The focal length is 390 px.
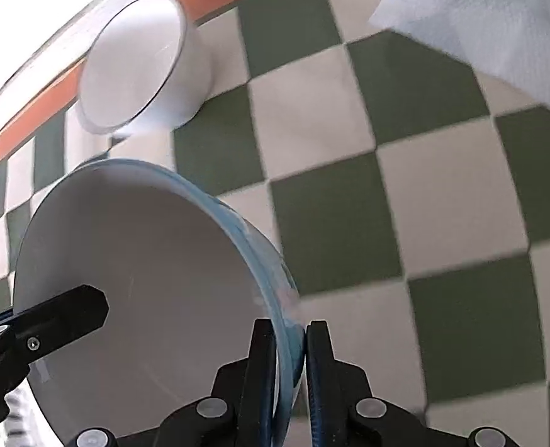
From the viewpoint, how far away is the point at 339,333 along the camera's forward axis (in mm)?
227

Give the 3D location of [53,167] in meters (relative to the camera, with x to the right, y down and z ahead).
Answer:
(-0.243, -0.061, 0.373)

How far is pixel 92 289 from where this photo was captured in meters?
0.141

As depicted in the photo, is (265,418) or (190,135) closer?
(265,418)

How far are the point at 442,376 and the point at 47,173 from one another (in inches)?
16.51

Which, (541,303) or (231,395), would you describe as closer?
(231,395)

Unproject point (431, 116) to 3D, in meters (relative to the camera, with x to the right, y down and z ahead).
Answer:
(0.094, -0.065, 0.215)

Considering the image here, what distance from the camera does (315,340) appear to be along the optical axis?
0.322 feet

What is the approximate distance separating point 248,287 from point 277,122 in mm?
146

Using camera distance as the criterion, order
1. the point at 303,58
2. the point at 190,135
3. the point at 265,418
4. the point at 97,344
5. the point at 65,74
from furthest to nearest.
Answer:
the point at 65,74 → the point at 190,135 → the point at 303,58 → the point at 97,344 → the point at 265,418

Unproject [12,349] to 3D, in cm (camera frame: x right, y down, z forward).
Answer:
(-9.7, 4.5, 11.3)

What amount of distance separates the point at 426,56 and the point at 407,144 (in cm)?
6.1

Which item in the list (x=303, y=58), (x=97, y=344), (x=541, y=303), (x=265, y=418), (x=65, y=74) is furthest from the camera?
(x=65, y=74)

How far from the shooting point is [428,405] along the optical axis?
0.652 feet

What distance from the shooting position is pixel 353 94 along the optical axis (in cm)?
23.7

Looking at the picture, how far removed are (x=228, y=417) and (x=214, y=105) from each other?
0.250 m

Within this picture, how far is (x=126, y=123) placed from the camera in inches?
9.43

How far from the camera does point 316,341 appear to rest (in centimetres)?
9.8

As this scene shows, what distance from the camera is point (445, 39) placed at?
8.31 inches

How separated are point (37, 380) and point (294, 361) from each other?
0.377 ft

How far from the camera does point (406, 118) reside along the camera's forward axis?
0.727 feet

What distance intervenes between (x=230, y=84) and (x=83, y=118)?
117 mm
